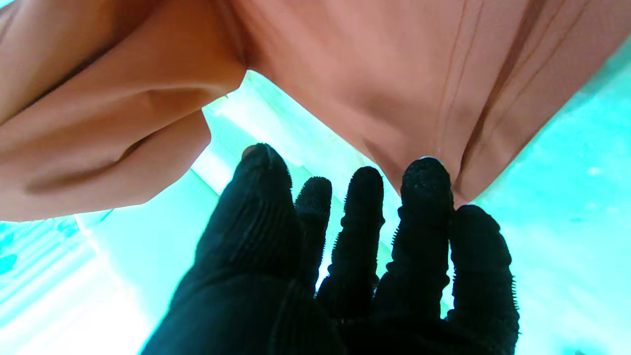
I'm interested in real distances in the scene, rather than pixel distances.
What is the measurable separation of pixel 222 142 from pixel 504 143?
571mm

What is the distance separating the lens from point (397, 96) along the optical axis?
6.56 inches

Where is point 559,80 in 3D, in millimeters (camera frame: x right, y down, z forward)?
(86, -36, 96)

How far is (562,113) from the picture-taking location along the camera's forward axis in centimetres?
10.2

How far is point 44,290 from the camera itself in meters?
0.48

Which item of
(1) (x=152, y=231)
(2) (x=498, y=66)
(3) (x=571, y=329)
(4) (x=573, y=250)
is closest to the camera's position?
(2) (x=498, y=66)

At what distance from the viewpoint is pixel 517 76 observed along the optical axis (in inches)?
4.15

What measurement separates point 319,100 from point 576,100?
18.7 centimetres

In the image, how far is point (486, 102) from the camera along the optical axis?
0.12m

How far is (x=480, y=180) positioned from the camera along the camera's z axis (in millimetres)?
160

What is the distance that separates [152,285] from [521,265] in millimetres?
521

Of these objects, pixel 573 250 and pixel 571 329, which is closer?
pixel 573 250

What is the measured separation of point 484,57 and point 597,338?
7.93 inches

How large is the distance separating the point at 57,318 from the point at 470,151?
67.4 cm

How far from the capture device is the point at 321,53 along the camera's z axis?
197mm

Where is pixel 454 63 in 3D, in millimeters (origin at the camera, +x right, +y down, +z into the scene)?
(62, -54, 123)

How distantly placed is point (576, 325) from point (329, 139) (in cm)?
24.7

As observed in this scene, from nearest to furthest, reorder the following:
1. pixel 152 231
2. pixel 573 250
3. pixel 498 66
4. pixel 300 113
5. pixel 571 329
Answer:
pixel 498 66 < pixel 573 250 < pixel 571 329 < pixel 300 113 < pixel 152 231

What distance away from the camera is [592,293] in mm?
150

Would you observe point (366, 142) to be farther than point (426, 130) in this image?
Yes

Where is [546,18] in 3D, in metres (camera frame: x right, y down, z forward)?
(0.074, -0.053, 0.086)

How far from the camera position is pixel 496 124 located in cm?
12.7

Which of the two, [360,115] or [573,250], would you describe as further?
[360,115]
